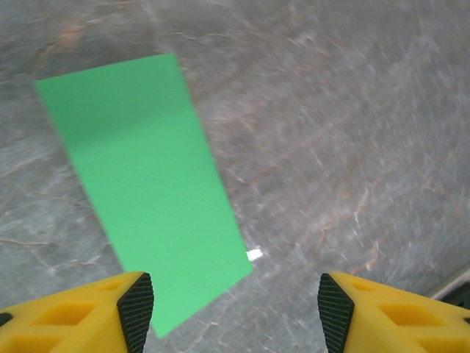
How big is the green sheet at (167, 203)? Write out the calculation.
Real size ≈ 19.1 cm
Endpoints: (103, 67), (212, 298)
Size in the image = √((212 − 103)² + (298 − 67)²) = 255 px
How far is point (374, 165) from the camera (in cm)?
32.5
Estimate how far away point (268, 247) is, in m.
0.273
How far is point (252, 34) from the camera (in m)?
0.257
